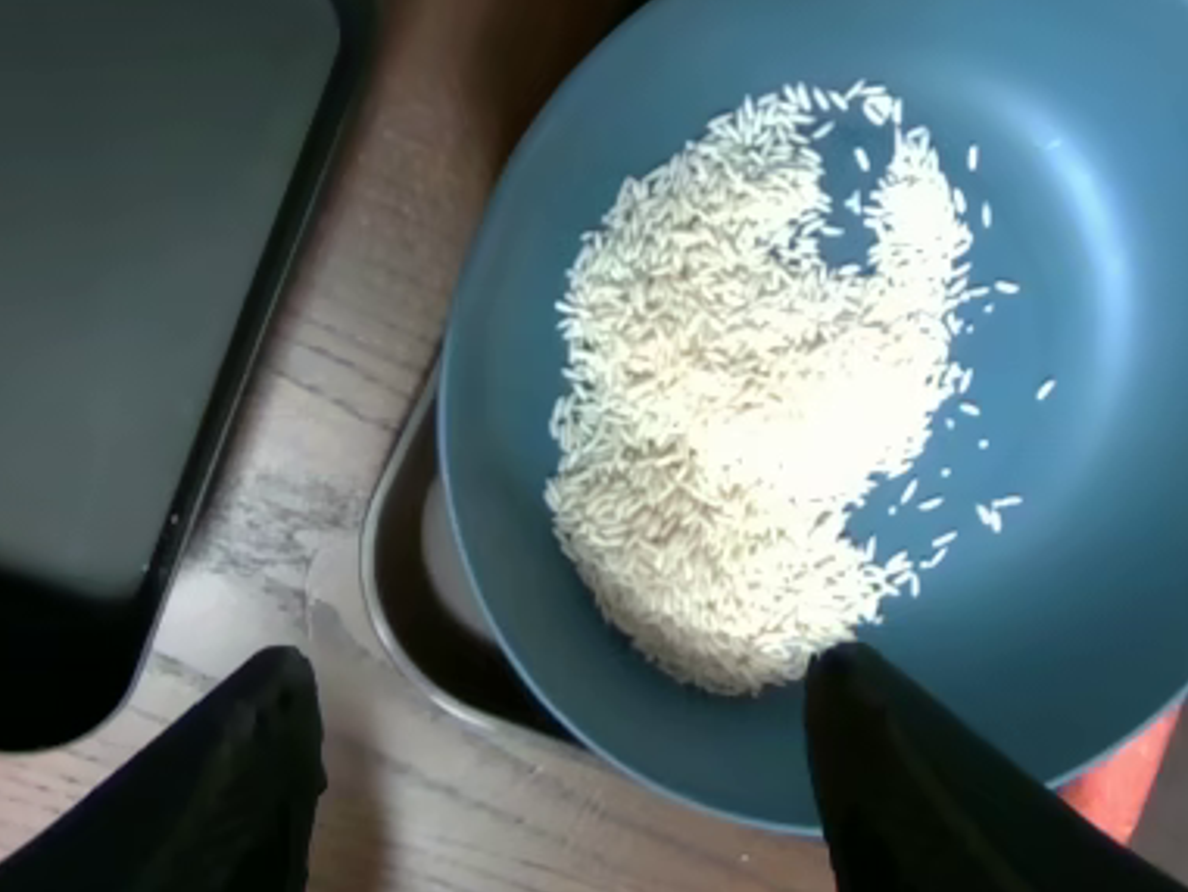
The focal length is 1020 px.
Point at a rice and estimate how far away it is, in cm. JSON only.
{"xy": [762, 372], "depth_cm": 24.9}
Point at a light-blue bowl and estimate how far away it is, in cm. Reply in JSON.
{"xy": [1052, 54], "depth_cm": 22.9}
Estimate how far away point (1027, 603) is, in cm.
26.2
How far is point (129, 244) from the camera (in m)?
0.232
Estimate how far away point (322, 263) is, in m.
0.240
